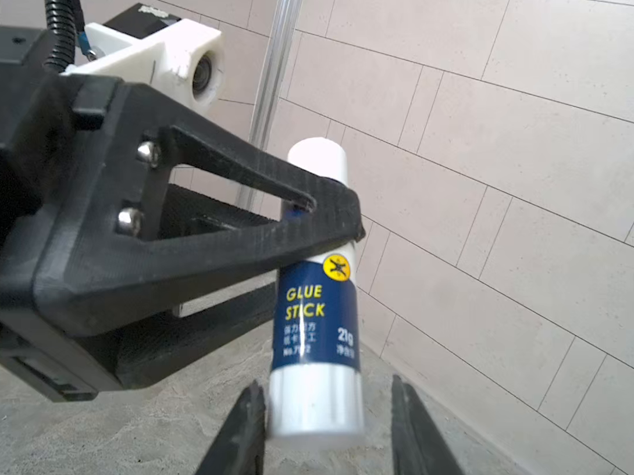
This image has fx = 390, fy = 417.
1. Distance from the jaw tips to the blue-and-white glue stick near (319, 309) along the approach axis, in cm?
2.1cm
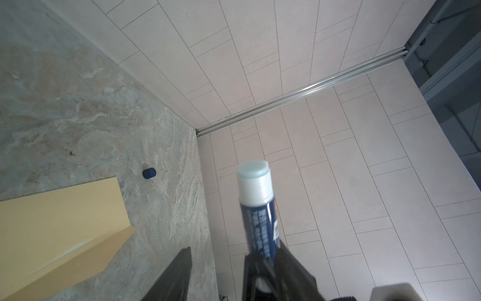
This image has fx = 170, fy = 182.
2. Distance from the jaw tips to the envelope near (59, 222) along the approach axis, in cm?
14.4cm
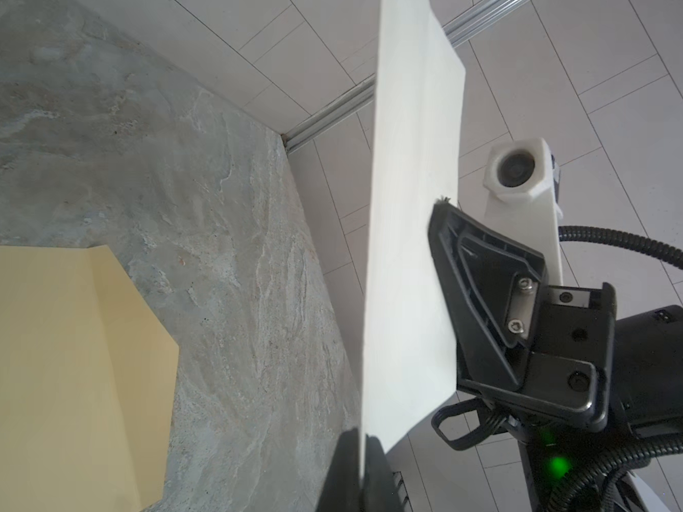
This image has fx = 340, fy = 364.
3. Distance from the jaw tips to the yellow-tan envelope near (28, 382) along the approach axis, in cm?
12.6cm
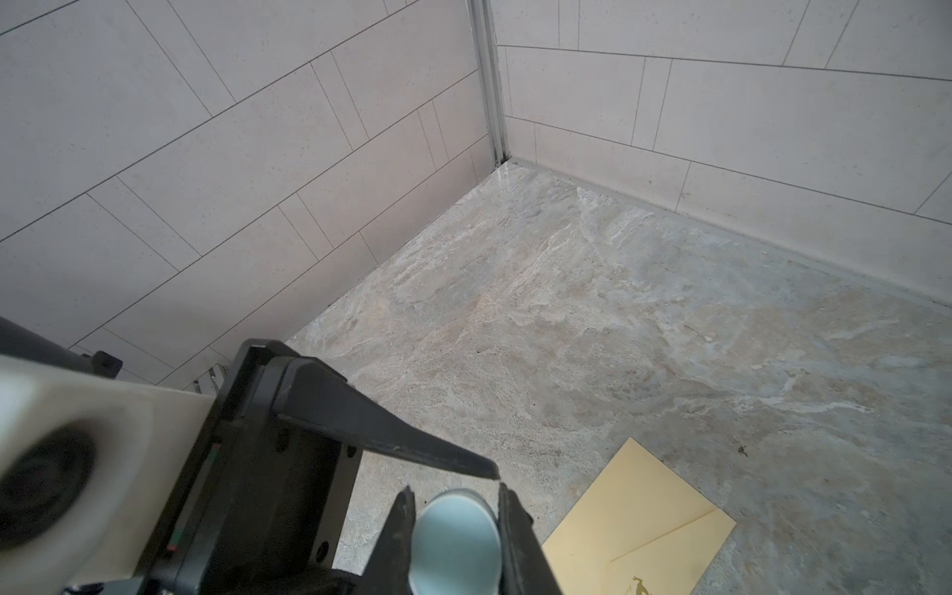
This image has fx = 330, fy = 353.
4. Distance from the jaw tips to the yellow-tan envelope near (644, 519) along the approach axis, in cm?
15.3cm
